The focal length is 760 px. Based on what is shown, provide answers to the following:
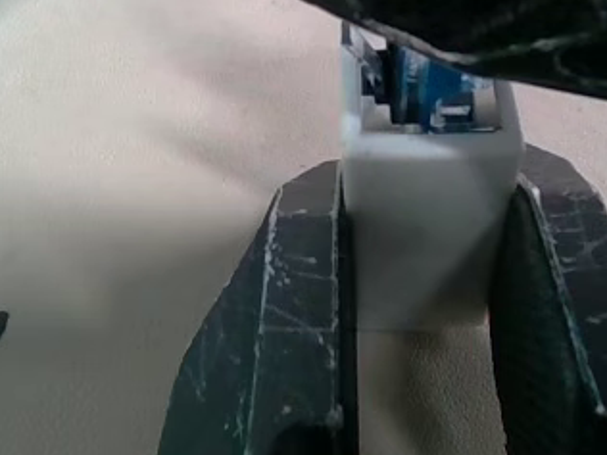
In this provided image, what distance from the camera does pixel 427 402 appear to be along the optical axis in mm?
91

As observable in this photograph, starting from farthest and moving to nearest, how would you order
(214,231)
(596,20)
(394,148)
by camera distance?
1. (214,231)
2. (394,148)
3. (596,20)

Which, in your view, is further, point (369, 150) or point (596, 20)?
point (369, 150)

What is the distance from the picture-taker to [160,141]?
115 mm

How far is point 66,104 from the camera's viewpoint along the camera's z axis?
118 mm

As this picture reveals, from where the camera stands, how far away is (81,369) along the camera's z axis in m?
0.10

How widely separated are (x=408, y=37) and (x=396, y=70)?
16 mm

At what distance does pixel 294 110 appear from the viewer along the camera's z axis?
0.12 m

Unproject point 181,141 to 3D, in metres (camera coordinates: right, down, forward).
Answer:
(-0.018, -0.013, 0.115)

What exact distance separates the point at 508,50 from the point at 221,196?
0.190 feet

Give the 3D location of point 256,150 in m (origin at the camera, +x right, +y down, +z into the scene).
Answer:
(-0.007, -0.012, 0.114)

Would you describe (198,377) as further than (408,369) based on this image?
No

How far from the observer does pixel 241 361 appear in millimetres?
63

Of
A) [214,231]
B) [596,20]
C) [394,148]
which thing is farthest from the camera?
[214,231]

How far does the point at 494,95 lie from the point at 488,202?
0.01 meters

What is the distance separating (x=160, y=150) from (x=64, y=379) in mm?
36

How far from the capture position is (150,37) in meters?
0.13

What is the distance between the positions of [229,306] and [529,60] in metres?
0.03

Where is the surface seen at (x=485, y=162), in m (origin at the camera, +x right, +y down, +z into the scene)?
(0.018, -0.007, 0.075)

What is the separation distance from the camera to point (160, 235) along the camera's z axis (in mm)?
106

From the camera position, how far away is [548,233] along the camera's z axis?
0.07 metres

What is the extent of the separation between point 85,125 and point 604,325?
83mm

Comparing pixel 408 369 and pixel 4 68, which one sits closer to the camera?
pixel 408 369
